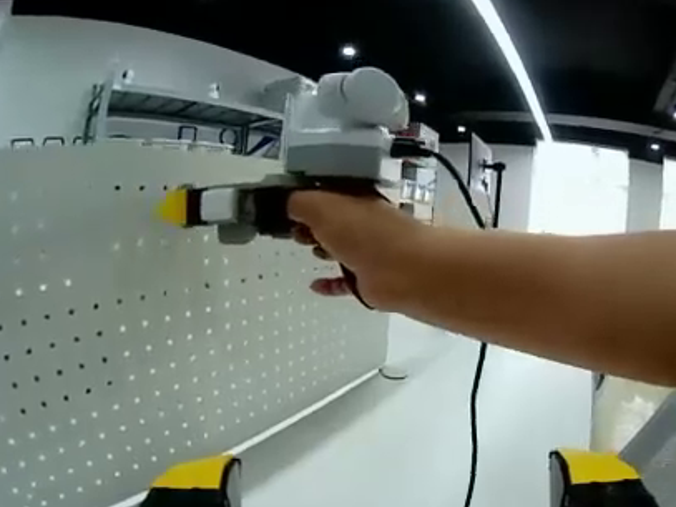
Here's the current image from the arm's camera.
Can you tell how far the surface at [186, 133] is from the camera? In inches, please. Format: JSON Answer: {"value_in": 105.0}
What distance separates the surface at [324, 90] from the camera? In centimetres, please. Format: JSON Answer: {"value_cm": 20.4}
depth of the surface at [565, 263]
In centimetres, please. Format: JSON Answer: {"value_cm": 15.1}
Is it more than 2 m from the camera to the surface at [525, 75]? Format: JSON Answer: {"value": true}
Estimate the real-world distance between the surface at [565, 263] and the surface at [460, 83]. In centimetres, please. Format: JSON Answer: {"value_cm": 483.1}
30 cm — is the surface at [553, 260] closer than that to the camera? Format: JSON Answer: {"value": true}
